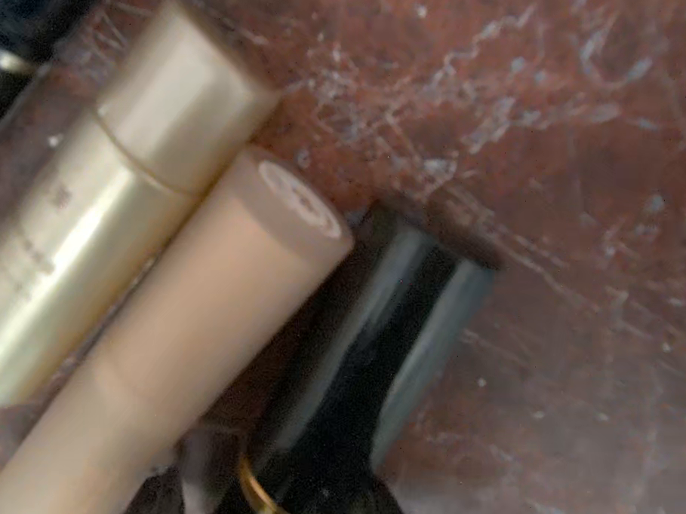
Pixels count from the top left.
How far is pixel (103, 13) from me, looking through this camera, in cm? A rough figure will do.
Depth: 7 cm.
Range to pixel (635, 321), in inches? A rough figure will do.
Somewhere near 4 in.
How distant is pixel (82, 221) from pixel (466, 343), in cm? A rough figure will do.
Roughly 7 cm in a straight line.
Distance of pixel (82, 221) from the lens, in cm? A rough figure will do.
6 cm, roughly.
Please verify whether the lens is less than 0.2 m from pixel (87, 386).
yes
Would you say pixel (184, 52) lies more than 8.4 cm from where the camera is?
no
